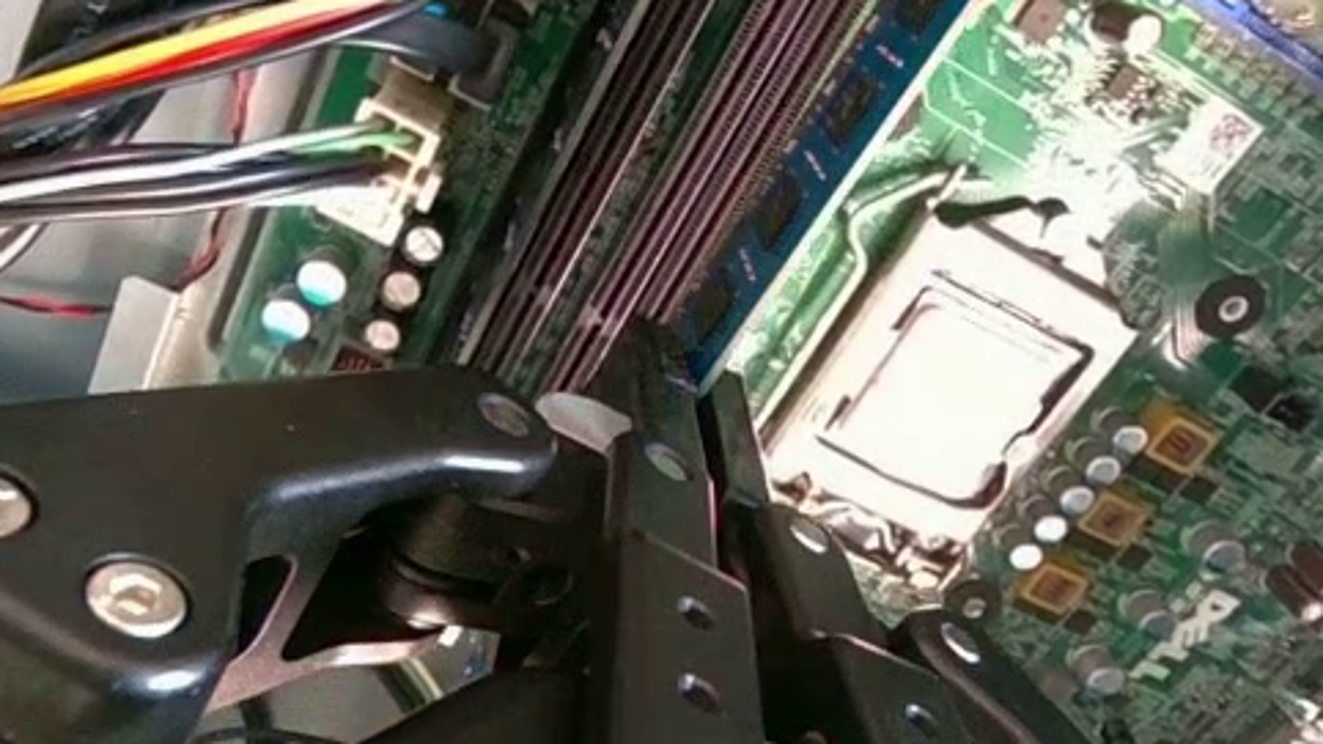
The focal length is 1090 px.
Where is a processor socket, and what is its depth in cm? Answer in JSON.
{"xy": [978, 344], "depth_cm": 18.9}
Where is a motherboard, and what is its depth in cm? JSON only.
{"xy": [1044, 166], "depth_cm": 17.8}
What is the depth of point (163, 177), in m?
0.13
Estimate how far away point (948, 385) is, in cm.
19.3
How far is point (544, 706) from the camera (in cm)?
8.8
